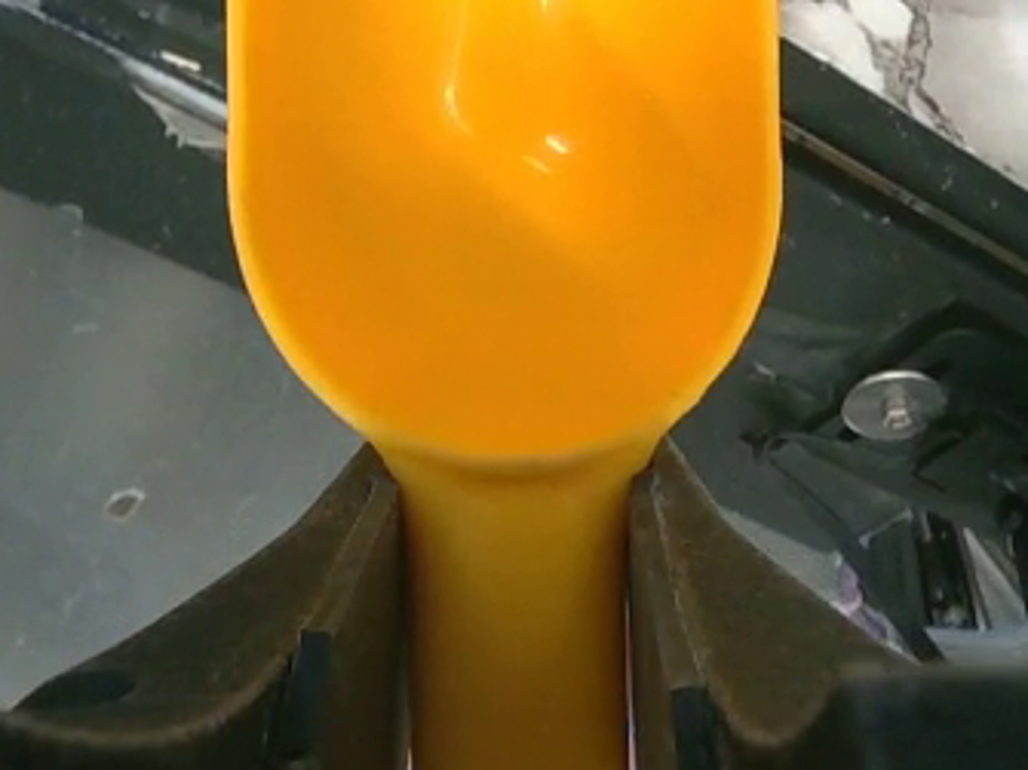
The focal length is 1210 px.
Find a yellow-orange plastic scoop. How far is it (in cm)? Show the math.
Position in the image: (504, 167)
Endpoints: (251, 284), (763, 278)
Apparent size = sqrt((763 - 251)^2 + (284 - 278)^2) = 512 px
True size: about 5.5 cm
Distance = focal length * true size / apparent size = 1210 * 5.5 / 512 = 13.0 cm
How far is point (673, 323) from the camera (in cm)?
13.0
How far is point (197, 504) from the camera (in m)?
0.43
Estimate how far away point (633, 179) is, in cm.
13.5
